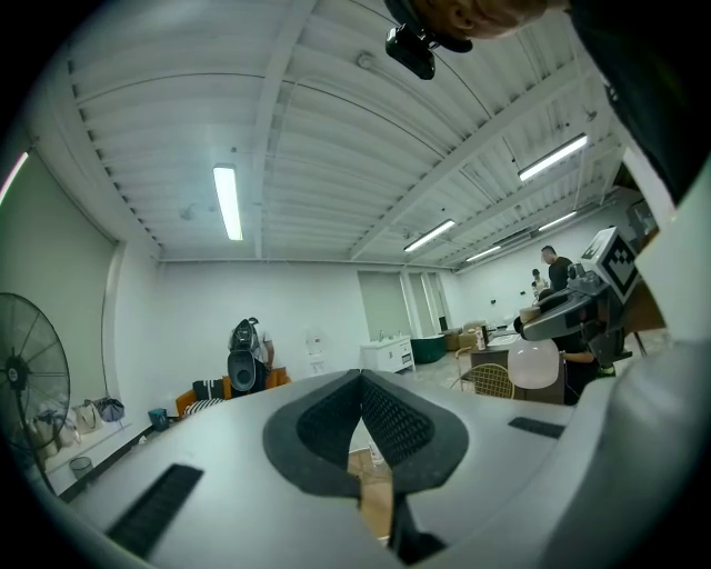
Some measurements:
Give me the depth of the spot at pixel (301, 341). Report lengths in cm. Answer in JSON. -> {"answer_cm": 293.0}
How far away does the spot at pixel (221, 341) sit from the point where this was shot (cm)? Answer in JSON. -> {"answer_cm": 225.0}
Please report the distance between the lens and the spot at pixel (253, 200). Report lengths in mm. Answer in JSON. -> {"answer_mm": 1581}
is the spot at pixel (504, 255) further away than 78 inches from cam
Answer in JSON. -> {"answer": true}
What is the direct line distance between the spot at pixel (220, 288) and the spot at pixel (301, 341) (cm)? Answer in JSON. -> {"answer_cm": 176.3}
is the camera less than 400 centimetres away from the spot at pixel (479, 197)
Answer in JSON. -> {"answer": true}
